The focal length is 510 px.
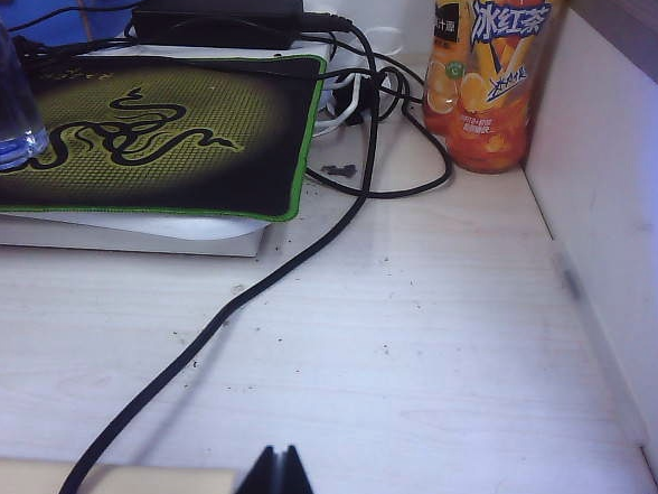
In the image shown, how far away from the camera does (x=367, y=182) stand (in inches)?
16.23

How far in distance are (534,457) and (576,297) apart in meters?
0.119

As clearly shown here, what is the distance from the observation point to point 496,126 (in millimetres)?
408

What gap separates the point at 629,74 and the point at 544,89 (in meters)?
0.124

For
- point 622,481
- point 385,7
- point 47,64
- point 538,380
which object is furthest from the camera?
point 385,7

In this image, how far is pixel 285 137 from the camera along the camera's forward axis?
343 millimetres

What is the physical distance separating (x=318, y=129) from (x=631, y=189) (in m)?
0.252

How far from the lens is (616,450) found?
238mm

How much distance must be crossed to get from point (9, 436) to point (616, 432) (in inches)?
11.41

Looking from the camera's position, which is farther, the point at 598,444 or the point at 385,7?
the point at 385,7

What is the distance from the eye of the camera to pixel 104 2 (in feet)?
1.614

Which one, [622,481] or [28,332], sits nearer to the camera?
[622,481]

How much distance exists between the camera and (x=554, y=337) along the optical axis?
0.955 ft

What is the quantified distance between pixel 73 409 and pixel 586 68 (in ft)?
1.177

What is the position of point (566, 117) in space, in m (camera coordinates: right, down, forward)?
(0.164, -0.090, 0.355)

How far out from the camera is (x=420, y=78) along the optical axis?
1.911ft

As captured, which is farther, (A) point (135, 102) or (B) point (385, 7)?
(B) point (385, 7)

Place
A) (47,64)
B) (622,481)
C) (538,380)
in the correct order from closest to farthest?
1. (622,481)
2. (538,380)
3. (47,64)

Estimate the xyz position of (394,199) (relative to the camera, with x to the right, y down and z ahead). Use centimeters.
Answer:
(5.2, -3.7, 40.2)

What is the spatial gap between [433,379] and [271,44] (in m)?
0.362

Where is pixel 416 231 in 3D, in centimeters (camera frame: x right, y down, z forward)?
(6.4, -1.1, 36.8)

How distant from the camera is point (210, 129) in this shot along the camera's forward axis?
0.352 metres

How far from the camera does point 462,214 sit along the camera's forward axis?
385 mm
